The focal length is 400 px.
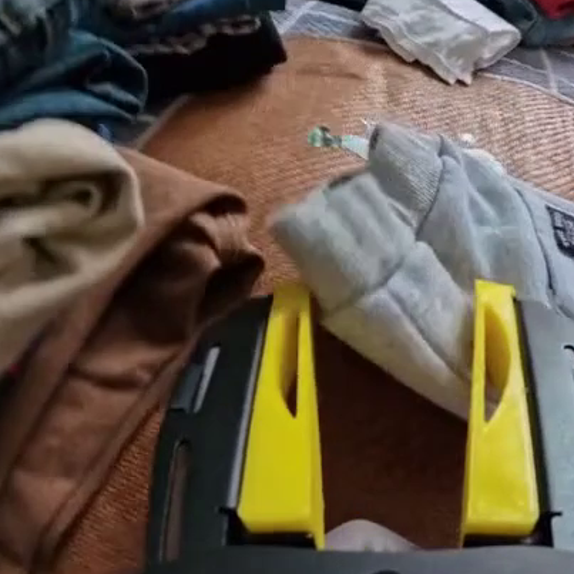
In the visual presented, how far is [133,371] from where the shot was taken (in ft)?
0.858

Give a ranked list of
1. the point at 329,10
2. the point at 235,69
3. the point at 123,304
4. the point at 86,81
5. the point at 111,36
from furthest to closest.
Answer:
the point at 329,10 → the point at 235,69 → the point at 111,36 → the point at 123,304 → the point at 86,81

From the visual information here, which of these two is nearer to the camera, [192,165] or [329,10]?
[192,165]

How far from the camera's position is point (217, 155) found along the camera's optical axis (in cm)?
39.9

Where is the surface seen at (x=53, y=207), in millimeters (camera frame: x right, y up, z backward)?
(-109, 35, -170)

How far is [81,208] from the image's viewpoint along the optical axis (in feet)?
0.584

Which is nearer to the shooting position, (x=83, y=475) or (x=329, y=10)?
(x=83, y=475)

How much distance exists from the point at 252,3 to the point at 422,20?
31.1cm

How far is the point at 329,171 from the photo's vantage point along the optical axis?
38.3 centimetres

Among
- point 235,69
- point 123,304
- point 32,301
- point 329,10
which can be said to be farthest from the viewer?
point 329,10

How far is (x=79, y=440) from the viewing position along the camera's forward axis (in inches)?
9.27

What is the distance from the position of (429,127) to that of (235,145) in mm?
239

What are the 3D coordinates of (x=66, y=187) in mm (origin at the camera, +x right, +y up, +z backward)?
(-106, 45, -175)

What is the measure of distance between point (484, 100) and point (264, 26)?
0.322 m

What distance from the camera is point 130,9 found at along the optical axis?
1.178 ft

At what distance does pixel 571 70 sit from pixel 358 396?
2.562 feet

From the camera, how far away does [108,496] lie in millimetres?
231

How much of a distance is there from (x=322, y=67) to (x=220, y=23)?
6.49 inches

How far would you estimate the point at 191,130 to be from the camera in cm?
43.0

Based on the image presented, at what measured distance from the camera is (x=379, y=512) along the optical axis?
216 millimetres

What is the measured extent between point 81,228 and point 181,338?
118mm

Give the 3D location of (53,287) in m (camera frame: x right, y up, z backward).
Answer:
(-0.108, 0.000, -0.172)

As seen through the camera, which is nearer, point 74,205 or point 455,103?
point 74,205
